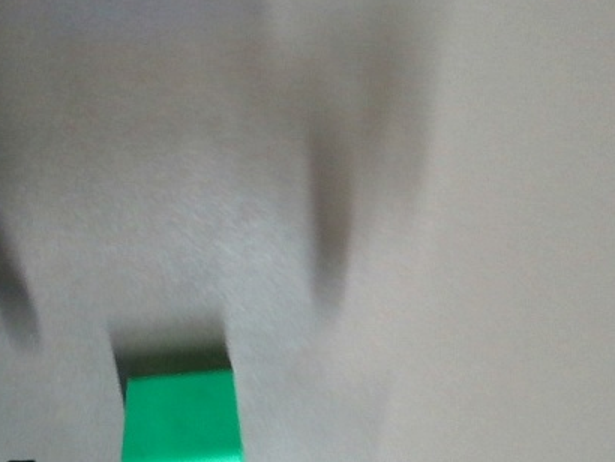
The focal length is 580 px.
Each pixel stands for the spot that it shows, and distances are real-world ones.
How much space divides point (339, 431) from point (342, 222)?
0.083m

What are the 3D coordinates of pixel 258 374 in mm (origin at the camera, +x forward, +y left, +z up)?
(181, 16, -45)

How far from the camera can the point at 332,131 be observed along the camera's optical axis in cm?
14.4

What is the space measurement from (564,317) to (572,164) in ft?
0.175

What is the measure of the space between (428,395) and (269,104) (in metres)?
0.115

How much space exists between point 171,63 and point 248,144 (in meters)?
0.026

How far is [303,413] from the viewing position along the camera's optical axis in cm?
19.2

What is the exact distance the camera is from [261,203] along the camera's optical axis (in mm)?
151

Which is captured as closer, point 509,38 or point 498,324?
point 509,38

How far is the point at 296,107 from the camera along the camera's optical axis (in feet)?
0.457

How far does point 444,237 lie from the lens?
0.167 metres

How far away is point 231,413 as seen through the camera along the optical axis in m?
0.156

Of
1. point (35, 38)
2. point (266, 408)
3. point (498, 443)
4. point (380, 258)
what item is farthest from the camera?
point (498, 443)

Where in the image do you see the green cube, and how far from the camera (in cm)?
(183, 458), 14.0 cm

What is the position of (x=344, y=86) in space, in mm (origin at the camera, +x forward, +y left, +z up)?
(139, -8, 33)

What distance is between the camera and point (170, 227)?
0.150 meters

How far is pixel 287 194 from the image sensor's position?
15.1 centimetres

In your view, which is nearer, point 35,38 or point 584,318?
point 35,38
